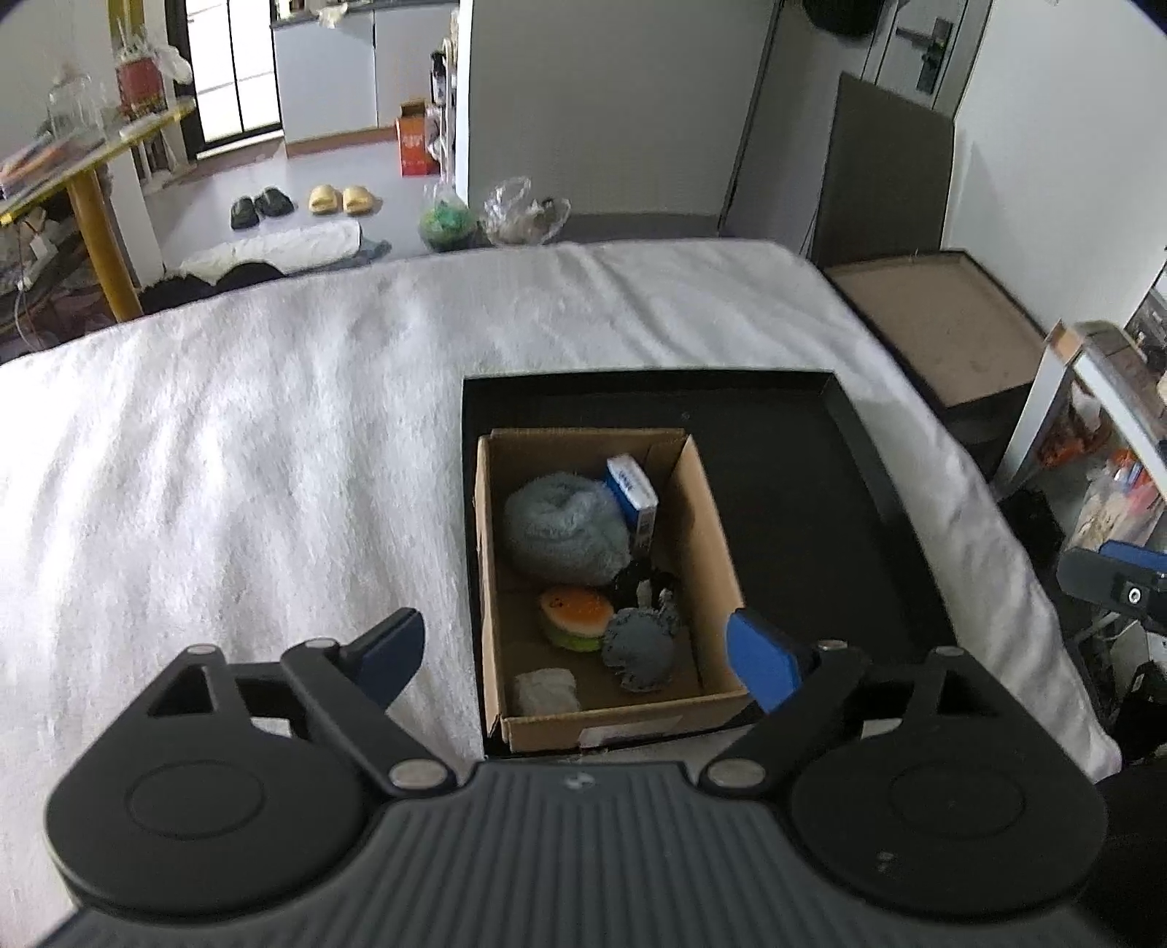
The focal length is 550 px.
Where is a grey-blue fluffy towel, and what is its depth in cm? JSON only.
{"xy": [561, 529], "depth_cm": 34.7}
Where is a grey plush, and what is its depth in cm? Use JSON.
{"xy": [642, 650], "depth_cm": 34.6}
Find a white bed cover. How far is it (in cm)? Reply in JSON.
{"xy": [255, 453], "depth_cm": 46.6}
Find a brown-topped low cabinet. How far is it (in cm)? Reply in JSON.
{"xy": [948, 329], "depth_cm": 71.3}
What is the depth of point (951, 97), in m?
0.72
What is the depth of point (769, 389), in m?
0.56
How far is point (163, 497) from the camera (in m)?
0.43
